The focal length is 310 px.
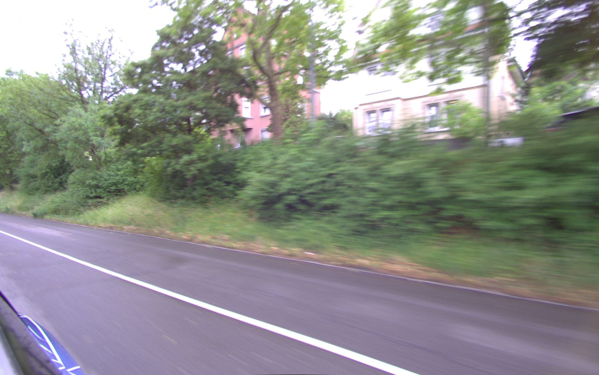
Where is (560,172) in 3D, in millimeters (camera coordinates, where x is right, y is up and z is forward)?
(4857, 241, 5700)

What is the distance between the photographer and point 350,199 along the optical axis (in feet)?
24.8

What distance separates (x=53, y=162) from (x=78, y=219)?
12.9 metres

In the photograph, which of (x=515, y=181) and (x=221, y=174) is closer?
(x=515, y=181)

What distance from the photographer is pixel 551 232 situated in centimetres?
520

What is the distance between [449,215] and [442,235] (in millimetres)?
923

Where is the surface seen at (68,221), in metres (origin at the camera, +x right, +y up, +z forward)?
(-13.42, -2.03, 18.46)

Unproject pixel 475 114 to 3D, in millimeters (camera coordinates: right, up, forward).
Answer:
(9872, 3829, 17013)

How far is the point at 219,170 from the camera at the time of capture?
41.6ft

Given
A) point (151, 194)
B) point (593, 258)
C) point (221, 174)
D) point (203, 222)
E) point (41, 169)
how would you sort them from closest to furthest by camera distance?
point (593, 258), point (203, 222), point (221, 174), point (151, 194), point (41, 169)

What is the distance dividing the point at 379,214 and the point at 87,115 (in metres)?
21.0

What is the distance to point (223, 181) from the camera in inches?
506

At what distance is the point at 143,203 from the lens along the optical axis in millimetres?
16778

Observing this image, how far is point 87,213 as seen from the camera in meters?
16.4

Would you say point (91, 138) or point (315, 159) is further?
point (91, 138)

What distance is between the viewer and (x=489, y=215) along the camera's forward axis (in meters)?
5.73

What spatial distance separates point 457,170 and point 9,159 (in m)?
52.3

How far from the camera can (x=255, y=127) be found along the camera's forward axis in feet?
107

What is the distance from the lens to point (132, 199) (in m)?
17.4

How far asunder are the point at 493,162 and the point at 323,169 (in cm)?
394

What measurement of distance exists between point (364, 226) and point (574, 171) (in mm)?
3906

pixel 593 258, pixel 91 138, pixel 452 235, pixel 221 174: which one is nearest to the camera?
pixel 593 258
